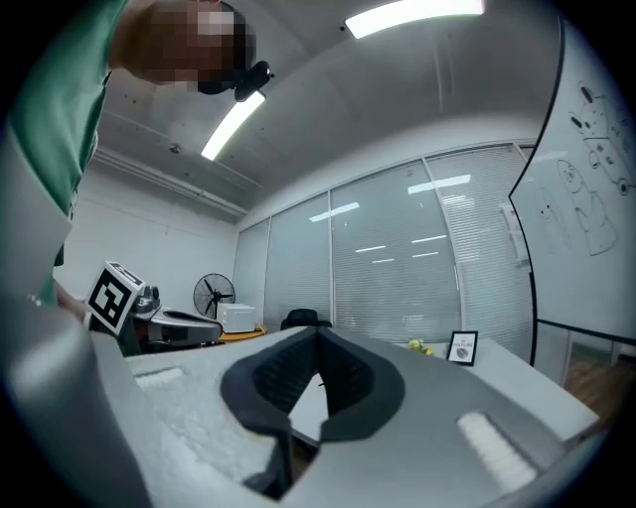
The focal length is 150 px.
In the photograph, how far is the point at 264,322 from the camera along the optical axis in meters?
1.929

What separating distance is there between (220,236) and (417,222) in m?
3.358

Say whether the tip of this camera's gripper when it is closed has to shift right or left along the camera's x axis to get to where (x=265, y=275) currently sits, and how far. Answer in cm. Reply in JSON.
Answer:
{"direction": "left", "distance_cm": 77.2}

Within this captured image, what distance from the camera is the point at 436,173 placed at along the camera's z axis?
1.119 m

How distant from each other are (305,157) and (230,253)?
2.396m

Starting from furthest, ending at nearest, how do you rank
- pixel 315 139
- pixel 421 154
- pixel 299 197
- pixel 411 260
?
pixel 315 139 > pixel 299 197 > pixel 421 154 > pixel 411 260

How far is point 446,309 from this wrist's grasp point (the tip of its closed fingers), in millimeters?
1300

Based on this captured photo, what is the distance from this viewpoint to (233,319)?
1.266 meters

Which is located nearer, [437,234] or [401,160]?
[437,234]

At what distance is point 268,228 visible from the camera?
7.766 feet

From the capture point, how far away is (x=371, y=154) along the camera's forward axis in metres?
1.602

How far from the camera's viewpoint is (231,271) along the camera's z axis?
2790 millimetres

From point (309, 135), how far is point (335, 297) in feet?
8.845

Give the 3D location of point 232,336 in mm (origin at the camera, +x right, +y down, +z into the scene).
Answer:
(-806, 788, 1176)

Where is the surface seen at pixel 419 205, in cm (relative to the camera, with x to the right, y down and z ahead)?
(91.6, -42.4, 117.2)

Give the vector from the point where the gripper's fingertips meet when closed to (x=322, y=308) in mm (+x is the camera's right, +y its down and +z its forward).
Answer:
(48, 520, 1381)

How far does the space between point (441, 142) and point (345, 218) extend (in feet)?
4.643

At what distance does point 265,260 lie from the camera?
87.32 inches

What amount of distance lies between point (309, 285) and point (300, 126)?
2596 millimetres

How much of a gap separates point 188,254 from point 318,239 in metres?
2.452

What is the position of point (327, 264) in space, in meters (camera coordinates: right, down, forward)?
(0.095, 0.126, 1.579)

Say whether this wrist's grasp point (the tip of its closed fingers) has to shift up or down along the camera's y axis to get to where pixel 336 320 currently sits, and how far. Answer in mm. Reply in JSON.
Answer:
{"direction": "down", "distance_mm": 613}

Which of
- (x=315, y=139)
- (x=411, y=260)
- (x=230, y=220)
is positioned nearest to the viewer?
(x=411, y=260)

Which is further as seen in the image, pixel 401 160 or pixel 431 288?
pixel 401 160

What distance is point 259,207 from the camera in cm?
272.6

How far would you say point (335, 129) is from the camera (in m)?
2.099

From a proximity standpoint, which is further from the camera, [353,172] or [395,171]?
[353,172]
